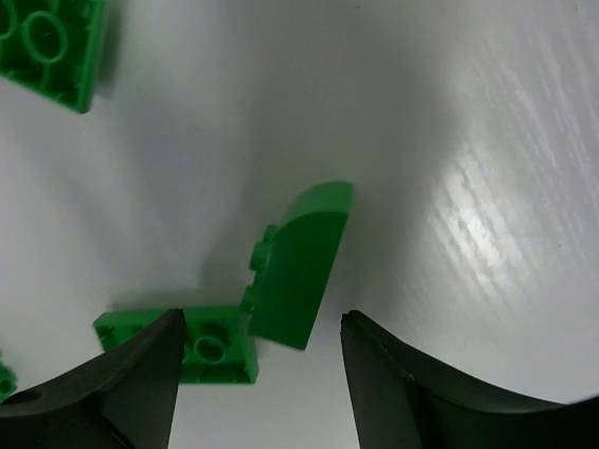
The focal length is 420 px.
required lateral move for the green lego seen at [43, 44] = Left.
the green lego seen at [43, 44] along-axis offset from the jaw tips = 4 cm.
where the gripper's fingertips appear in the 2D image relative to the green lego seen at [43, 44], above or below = Below.
